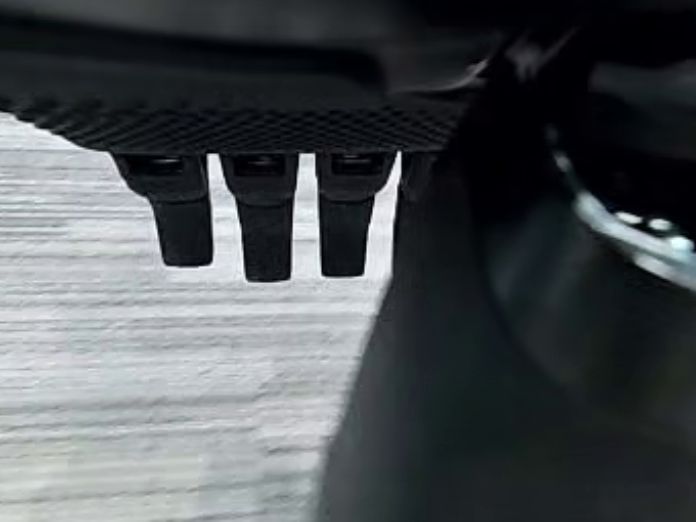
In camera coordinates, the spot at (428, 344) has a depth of 3.3 inches.
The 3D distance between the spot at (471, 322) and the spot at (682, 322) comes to 0.9 inches.
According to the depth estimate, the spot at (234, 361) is 24.1 inches from the camera.
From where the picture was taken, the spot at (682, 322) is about 2.5 inches away.
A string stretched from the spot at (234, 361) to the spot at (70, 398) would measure 6.0 inches.
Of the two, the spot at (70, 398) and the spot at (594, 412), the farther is the spot at (70, 398).
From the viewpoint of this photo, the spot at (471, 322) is 3.0 inches away.
